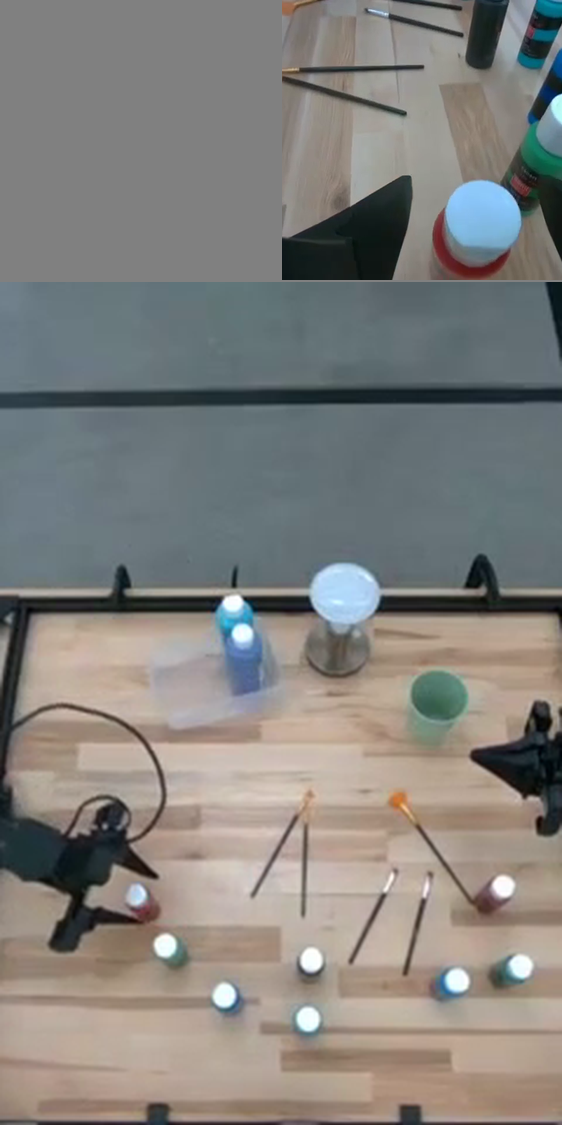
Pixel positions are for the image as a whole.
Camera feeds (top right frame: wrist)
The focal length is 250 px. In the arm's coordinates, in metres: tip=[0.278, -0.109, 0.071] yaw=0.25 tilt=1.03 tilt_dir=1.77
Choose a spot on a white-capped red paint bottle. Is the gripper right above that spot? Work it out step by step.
White-capped red paint bottle: at (475, 229)
Going straight down, the gripper lands at: (462, 246)
Gap right in the picture ≈ -0.004 m
Gap up in the picture ≈ -0.024 m (measured in the arm's xy plane; from this camera angle, the point appears above the landing spot)
Picture right, in the arm's axes = (cos(yaw), sin(yaw)) = (cos(0.25), sin(0.25)) = (0.969, 0.247)
Picture up, in the arm's axes = (-sin(yaw), cos(yaw)) = (-0.247, 0.969)
Move = gap right × picture right + gap up × picture up = -0.004 × (0.969, 0.247) + (-0.024) × (-0.247, 0.969) = (0.002, -0.024) m
Goal = tip + move = (0.278, -0.109) + (0.002, -0.024) = (0.280, -0.133) m
Length of the move = √(0.002² + (-0.024)²) = 0.024 m
Lined up (within 0.02 m)? 0.024 ≥ 0.02, so no
